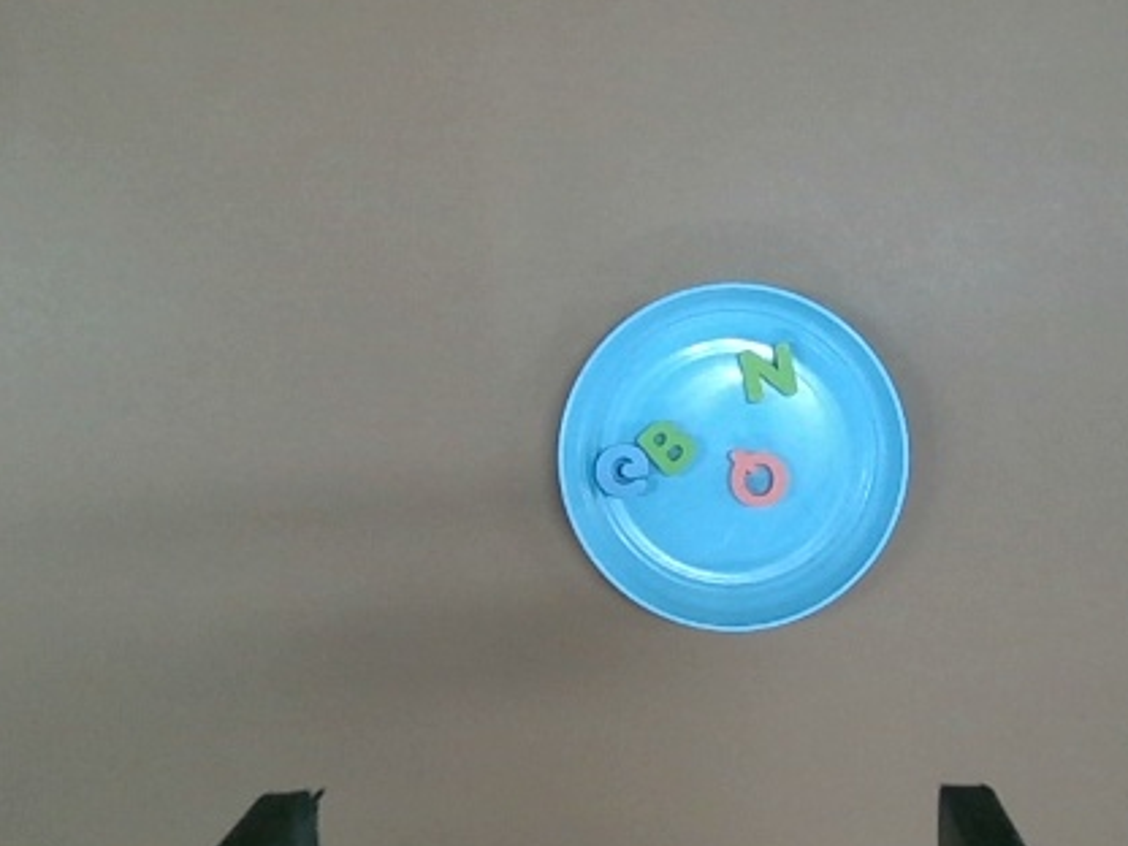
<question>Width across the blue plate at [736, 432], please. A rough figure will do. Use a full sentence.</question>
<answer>The true width of the blue plate at [736, 432] is 20 centimeters.</answer>
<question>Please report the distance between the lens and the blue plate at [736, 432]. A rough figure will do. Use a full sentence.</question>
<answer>From the viewpoint of this photo, the blue plate at [736, 432] is 61 centimeters away.</answer>
